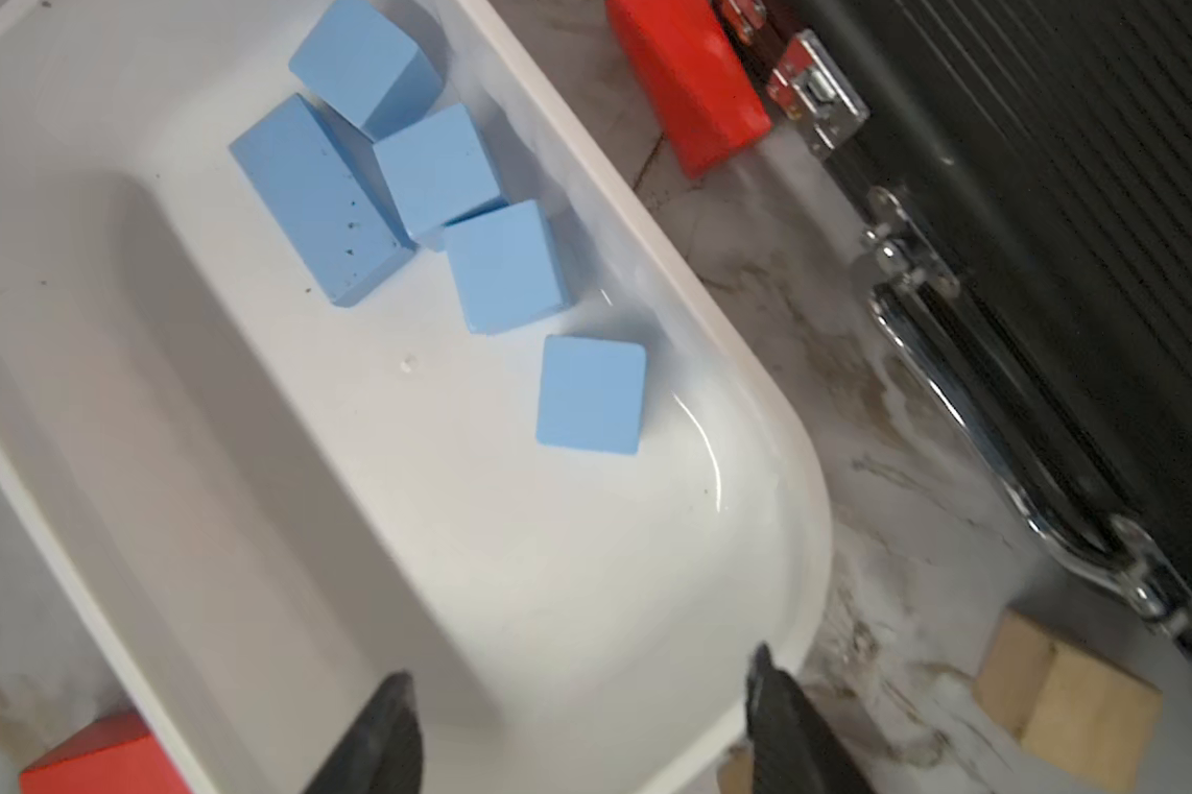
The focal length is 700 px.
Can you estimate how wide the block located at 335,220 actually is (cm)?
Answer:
3.0cm
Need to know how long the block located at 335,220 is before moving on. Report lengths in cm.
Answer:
6.3cm
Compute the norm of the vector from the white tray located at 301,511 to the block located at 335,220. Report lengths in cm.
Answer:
8.9cm
